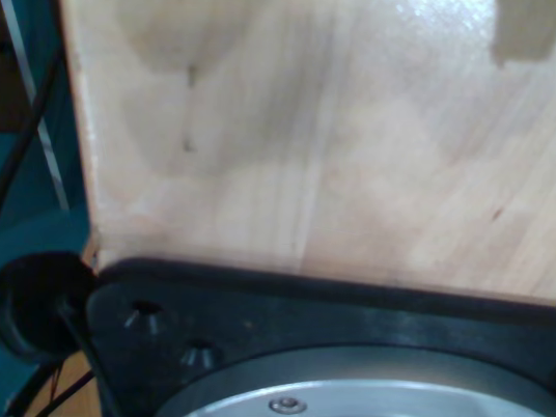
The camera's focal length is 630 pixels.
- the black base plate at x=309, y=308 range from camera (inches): 5.0
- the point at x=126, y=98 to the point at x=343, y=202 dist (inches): 1.6
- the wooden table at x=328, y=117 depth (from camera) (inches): 4.0
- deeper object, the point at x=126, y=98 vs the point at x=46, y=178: point at x=46, y=178
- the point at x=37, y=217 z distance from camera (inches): 37.9
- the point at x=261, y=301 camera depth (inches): 5.0
